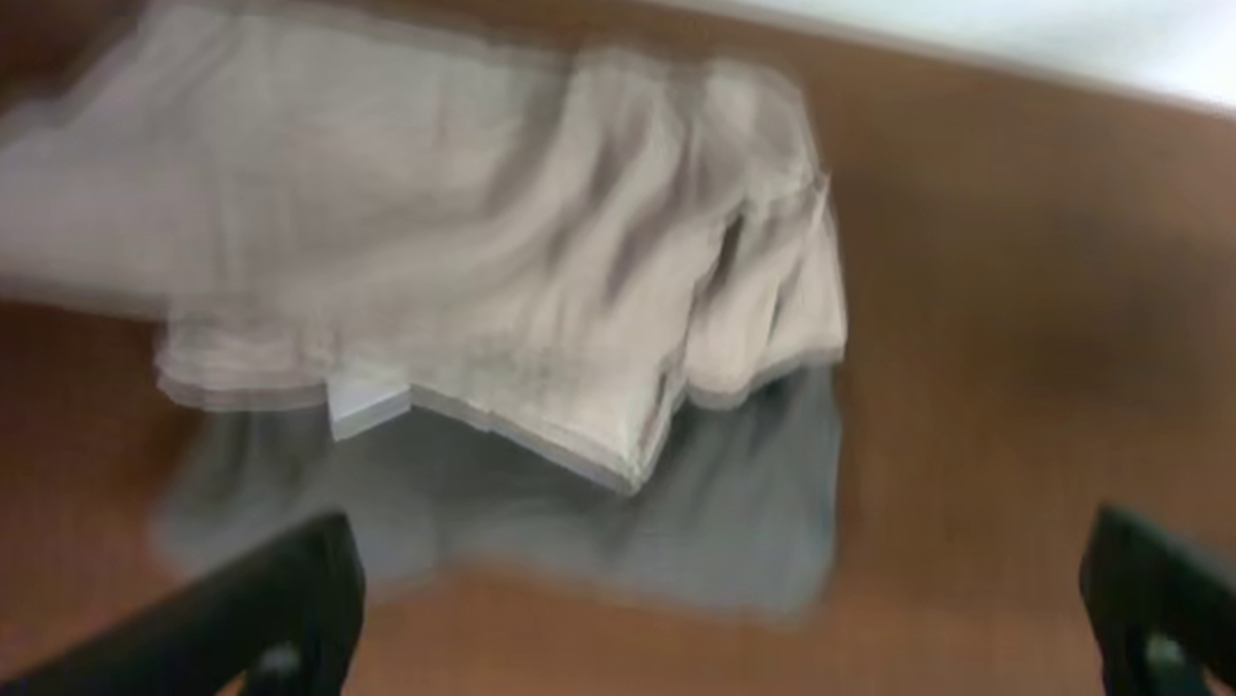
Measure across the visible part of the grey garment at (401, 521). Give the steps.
Real size ≈ 28.6 cm
Opposite edges: (157, 541), (835, 488)
Size in the image = √((835 − 157)² + (541 − 488)²) = 680 px
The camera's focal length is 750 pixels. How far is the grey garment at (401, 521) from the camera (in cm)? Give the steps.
Depth = focal length × real size / size in the image = 750 × 28.6 / 680 = 31.5 cm
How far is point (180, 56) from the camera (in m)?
0.310
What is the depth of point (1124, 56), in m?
0.598
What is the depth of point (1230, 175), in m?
0.588
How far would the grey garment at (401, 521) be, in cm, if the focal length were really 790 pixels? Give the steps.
Depth = focal length × real size / size in the image = 790 × 28.6 / 680 = 33.2 cm
